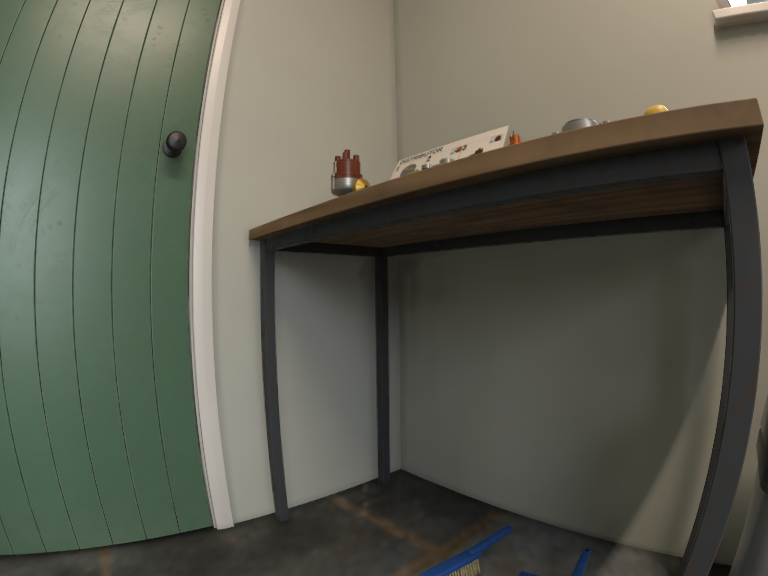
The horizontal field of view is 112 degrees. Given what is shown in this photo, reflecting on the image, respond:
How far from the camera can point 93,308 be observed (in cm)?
73.1

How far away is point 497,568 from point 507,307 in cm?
67.8

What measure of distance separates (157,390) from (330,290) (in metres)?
0.573

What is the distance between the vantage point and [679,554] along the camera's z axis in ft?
1.988

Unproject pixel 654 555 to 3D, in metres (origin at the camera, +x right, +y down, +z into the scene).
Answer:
(0.659, 0.652, 0.643)

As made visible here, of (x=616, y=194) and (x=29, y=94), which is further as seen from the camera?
(x=29, y=94)

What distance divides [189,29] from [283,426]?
3.833 ft

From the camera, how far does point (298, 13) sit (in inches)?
42.46

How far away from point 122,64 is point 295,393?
40.39 inches

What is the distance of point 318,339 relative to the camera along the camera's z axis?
3.737 ft

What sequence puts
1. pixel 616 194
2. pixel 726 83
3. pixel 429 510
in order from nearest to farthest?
pixel 616 194 → pixel 726 83 → pixel 429 510

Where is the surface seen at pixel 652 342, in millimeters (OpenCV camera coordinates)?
(599, 122, 735)

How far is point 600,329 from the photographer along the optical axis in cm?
83.4

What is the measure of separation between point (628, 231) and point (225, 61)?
1090 millimetres

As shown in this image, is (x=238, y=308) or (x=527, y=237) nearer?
(x=527, y=237)

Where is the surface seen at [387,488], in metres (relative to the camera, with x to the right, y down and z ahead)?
(0.012, 0.665, 1.194)

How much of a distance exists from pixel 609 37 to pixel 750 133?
2.519ft

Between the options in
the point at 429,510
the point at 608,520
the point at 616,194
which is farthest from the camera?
the point at 429,510

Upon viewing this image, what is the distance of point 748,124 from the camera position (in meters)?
0.219

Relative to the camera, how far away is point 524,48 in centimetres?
95.0

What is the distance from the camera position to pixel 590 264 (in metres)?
0.855

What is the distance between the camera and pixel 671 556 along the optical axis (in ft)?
2.023

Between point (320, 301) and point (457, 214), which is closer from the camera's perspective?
point (457, 214)
